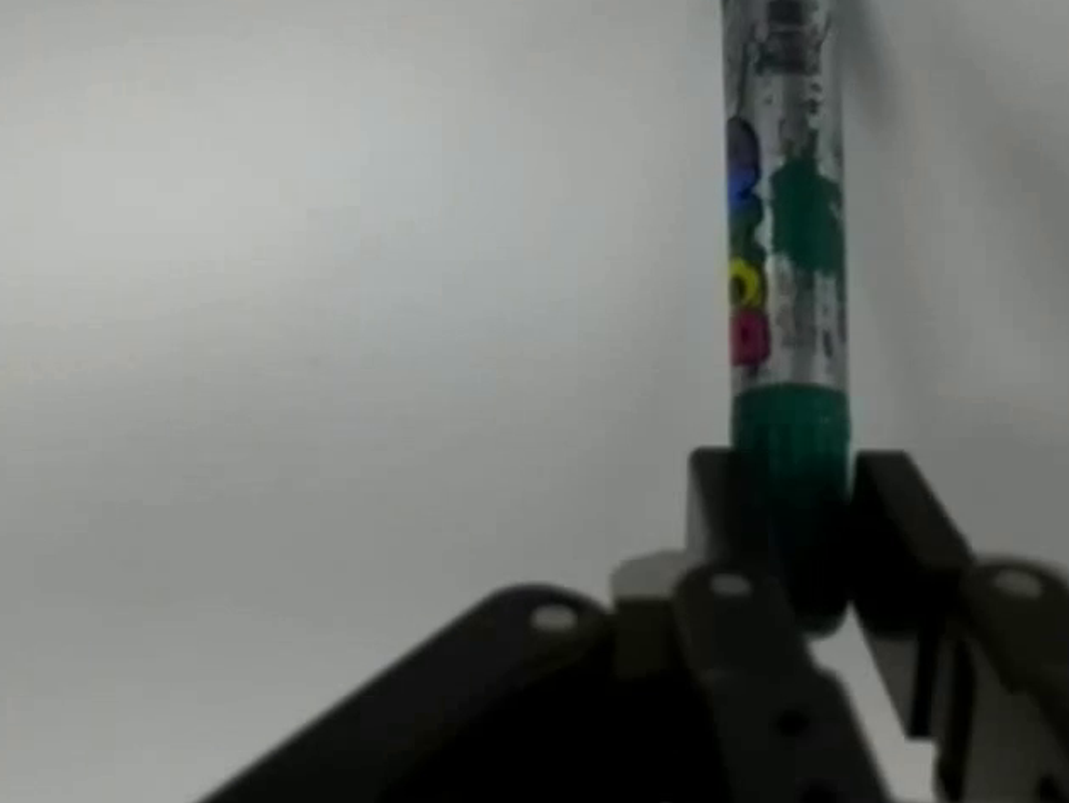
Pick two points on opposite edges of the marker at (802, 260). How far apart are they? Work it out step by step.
Actual size ≈ 1.7 cm
Edge pixels: (729, 262), (843, 259)
Apparent size = sqrt((843 - 729)^2 + (262 - 259)^2) = 114 px
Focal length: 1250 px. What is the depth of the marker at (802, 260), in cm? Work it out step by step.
Depth = focal length * actual size / apparent size = 1250 * 1.7 / 114 = 18.6 cm
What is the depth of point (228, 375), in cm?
30.1
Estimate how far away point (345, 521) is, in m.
0.30
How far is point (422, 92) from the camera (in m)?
0.26
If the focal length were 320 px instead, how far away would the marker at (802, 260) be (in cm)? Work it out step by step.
Depth = focal length * actual size / apparent size = 320 * 1.7 / 114 = 4.8 cm
